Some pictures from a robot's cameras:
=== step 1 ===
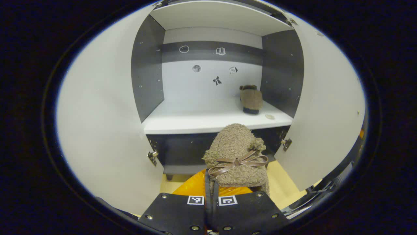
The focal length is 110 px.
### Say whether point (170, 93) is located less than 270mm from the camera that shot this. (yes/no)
No.

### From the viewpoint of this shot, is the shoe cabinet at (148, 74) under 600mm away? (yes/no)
Yes.

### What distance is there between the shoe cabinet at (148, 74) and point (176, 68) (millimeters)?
About 189mm.

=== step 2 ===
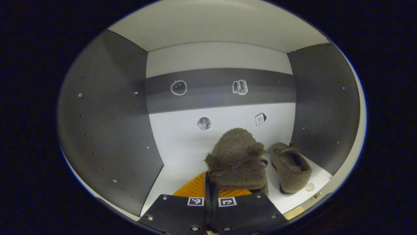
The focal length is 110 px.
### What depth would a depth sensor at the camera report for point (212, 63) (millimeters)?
About 254mm.

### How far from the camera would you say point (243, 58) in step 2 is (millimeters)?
About 249mm.

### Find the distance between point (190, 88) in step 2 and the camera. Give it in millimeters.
About 272mm.

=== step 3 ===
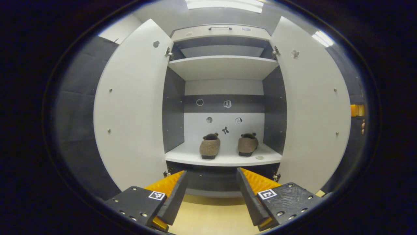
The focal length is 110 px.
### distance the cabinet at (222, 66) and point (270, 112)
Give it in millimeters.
About 370mm.

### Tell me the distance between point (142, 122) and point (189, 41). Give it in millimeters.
About 458mm.

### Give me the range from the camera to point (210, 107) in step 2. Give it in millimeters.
About 287mm.

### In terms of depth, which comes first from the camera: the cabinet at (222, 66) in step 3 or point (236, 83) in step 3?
The cabinet at (222, 66) in step 3.

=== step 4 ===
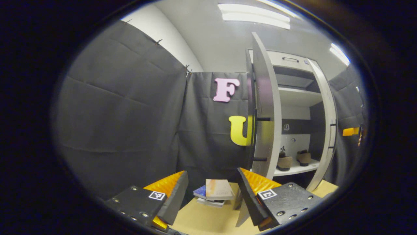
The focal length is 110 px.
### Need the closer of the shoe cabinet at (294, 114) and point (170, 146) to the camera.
The shoe cabinet at (294, 114).

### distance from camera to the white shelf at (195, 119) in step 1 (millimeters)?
About 303mm.

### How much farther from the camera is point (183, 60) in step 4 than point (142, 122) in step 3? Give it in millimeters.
1307mm.

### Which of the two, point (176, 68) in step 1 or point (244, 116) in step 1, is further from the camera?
Point (176, 68) in step 1.

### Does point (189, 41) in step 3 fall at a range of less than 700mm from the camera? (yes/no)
Yes.

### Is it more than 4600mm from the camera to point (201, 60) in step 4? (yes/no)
No.

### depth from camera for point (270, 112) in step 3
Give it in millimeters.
About 498mm.

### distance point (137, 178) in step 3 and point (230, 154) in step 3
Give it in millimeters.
About 380mm.

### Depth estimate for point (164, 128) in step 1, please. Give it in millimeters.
About 257mm.

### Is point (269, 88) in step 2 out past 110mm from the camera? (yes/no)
Yes.

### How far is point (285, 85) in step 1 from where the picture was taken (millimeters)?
About 312mm.

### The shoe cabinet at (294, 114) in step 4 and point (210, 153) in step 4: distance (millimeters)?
About 870mm.

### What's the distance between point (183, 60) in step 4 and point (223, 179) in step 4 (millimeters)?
About 2135mm.

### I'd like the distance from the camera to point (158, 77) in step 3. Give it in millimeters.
About 322mm.

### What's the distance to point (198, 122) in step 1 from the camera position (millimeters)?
About 286mm.

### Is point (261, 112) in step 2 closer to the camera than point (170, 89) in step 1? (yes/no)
Yes.

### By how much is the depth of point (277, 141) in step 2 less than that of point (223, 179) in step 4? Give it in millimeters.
596mm.

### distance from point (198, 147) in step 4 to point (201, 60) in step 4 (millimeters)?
About 2343mm.

